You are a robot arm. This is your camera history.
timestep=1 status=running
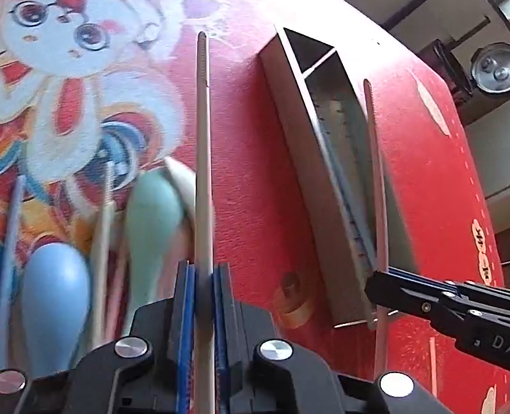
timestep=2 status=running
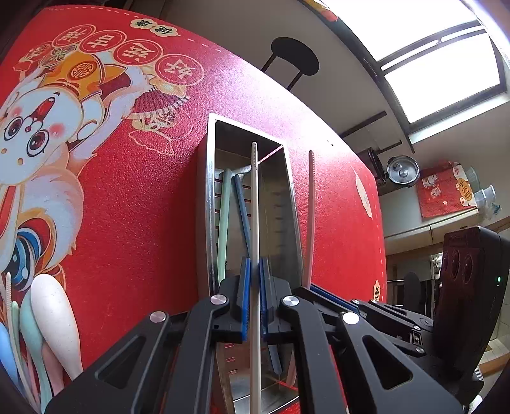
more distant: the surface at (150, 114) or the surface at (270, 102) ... the surface at (270, 102)
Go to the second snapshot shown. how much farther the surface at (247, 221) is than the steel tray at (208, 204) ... 6.3 cm
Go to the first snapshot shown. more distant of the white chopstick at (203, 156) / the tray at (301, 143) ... the tray
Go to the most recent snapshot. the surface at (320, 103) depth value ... 104.9 cm
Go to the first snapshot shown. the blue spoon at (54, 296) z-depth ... 17.6 cm
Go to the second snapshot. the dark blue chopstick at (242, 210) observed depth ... 19.8 cm
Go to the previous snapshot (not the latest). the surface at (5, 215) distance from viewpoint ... 18.6 cm
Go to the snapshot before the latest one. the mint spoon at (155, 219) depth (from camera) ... 21.8 cm
